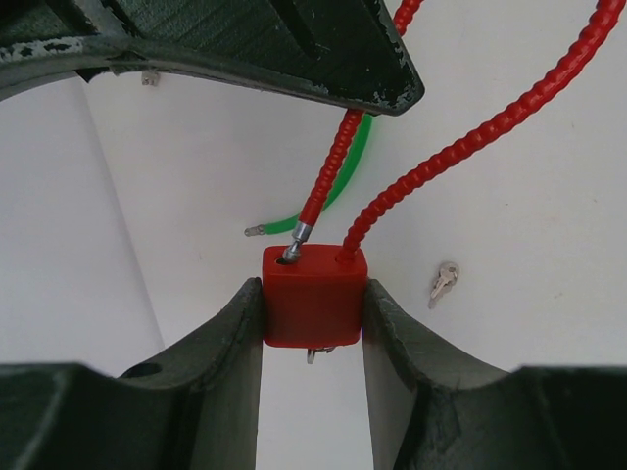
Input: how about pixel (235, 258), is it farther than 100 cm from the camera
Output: No.
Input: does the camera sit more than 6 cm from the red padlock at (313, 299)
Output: Yes.
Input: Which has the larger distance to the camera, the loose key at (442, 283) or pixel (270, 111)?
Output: pixel (270, 111)
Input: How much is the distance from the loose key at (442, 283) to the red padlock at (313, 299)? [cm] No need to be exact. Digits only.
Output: 23
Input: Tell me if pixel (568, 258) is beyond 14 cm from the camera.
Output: Yes.
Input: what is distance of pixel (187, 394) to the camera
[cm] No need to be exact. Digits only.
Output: 6
